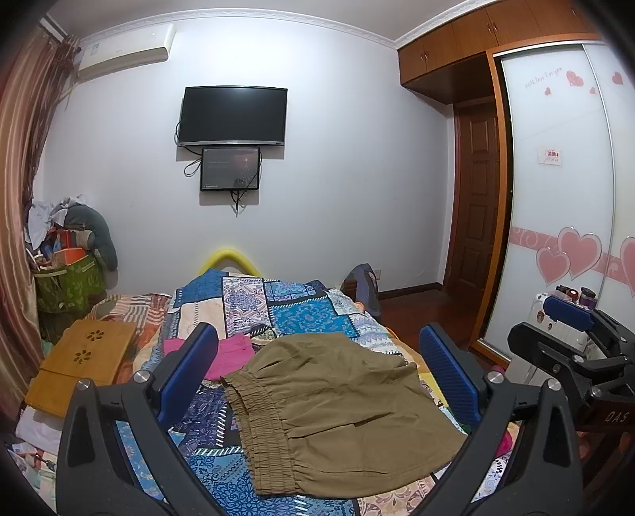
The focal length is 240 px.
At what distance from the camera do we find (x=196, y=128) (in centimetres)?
129.0

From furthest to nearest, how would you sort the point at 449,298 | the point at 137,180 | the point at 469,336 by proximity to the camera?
the point at 449,298, the point at 469,336, the point at 137,180

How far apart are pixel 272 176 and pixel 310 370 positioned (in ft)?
4.701

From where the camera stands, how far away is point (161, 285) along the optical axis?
4.921ft

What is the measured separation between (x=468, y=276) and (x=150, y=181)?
2807mm

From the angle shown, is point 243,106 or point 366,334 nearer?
point 366,334

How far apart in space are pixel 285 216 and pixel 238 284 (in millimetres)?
901

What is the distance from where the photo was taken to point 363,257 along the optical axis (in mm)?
2052

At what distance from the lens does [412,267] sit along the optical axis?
230.0cm

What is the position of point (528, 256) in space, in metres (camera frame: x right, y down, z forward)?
(1.179, 0.007, 0.992)

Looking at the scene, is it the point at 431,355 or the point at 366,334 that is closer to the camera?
the point at 431,355

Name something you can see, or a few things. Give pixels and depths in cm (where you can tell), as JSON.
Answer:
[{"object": "patchwork bedspread", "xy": [302, 314], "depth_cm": 82.0}, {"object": "wooden lap tray", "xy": [79, 365]}, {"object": "pink garment", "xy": [226, 357], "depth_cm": 59.7}, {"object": "wardrobe door", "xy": [556, 199]}]

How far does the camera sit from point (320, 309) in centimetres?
84.5

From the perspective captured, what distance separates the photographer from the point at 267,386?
15.90 inches

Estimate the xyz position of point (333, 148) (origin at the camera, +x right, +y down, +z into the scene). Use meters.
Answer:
(0.113, -0.811, 1.722)

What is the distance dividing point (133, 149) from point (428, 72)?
2.309 meters

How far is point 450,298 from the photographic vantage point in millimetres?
2263

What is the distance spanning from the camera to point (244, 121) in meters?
1.391
